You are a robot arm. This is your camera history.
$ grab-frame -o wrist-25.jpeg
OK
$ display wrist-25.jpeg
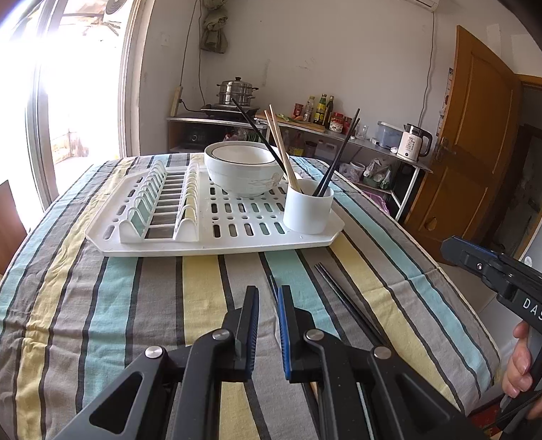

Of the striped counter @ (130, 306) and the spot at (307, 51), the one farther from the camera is the spot at (307, 51).
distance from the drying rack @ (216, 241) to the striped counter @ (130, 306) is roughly five inches
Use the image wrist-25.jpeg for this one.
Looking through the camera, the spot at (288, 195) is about twelve inches away.
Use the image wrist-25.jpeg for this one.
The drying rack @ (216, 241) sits eleven inches from the camera.
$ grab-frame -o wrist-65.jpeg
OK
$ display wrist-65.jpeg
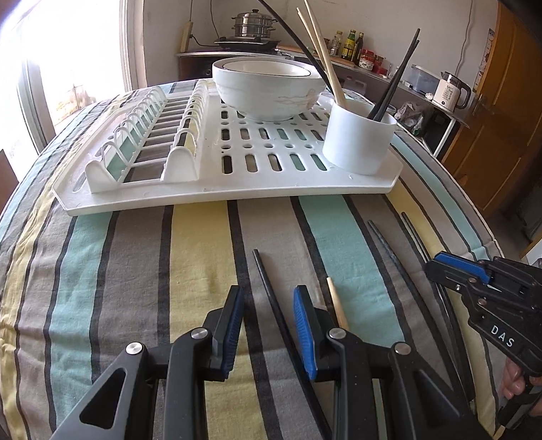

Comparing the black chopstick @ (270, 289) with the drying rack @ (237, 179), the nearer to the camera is the black chopstick.
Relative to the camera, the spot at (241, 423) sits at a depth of three inches.
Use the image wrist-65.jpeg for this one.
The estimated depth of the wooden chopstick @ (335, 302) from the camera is five inches.
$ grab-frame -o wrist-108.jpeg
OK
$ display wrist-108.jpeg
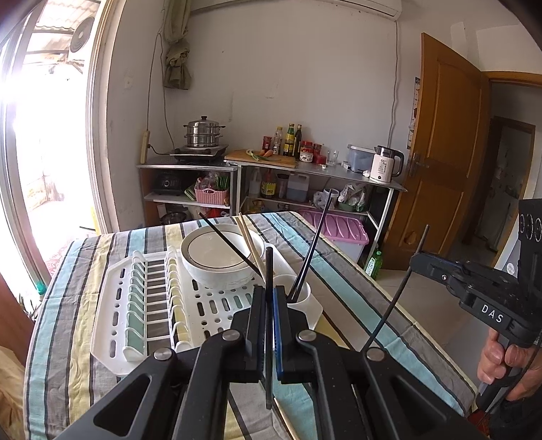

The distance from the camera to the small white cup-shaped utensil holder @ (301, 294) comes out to thirteen inches.
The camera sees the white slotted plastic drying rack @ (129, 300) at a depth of twelve inches.
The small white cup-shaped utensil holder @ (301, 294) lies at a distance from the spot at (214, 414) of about twelve inches.
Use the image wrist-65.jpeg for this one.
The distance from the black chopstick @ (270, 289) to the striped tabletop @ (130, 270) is four inches.
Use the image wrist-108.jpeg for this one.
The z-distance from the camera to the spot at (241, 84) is fifty-nine inches.
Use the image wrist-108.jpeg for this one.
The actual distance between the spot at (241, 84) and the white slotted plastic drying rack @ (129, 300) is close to sixty-seven inches.
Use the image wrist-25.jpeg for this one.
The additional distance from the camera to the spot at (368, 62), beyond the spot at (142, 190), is thirty-eight inches.
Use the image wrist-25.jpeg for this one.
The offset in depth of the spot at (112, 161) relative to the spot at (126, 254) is eleven inches.
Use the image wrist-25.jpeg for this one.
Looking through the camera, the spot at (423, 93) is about forty-nine inches away.
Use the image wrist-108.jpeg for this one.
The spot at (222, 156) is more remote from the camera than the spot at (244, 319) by fifty-five inches.
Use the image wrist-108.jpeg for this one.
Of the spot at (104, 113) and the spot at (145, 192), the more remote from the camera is the spot at (145, 192).
